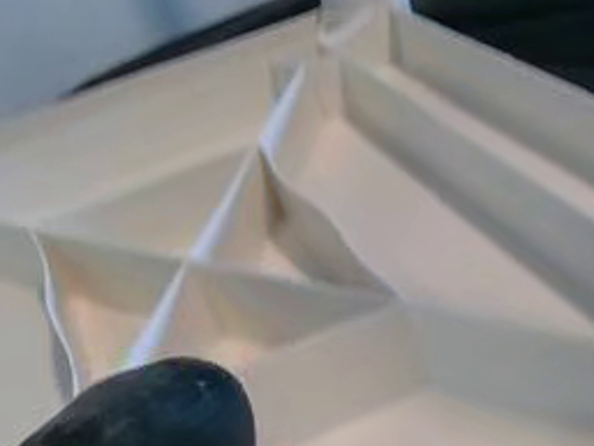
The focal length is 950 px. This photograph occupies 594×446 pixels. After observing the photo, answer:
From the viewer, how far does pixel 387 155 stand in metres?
0.41

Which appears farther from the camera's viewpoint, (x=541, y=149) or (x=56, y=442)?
(x=541, y=149)

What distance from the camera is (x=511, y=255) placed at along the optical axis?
31.3 centimetres

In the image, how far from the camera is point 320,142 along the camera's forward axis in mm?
434

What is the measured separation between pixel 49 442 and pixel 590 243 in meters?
0.25

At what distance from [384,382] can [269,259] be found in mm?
103

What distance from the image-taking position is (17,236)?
361mm

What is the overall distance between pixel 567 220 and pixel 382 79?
6.00 inches

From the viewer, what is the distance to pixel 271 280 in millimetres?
296

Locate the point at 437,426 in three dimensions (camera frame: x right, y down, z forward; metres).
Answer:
(0.038, 0.055, 0.245)

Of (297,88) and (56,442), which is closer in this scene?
(56,442)

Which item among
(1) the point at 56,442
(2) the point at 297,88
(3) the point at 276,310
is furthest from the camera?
(2) the point at 297,88

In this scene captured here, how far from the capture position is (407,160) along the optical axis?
396 millimetres

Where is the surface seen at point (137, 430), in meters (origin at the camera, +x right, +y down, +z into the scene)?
(-0.013, 0.017, 0.079)

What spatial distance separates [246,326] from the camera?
302mm

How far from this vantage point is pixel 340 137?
0.43 m

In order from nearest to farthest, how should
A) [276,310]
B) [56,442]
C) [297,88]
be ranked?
1. [56,442]
2. [276,310]
3. [297,88]

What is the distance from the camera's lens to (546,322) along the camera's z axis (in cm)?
27.2

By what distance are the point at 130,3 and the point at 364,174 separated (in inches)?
13.91

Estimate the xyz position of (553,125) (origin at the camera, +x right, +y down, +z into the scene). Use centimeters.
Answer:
(10.3, -3.9, 36.6)

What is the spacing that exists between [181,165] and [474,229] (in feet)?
0.53

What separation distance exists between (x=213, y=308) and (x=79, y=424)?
0.23m

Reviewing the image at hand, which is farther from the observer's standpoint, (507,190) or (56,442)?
(507,190)
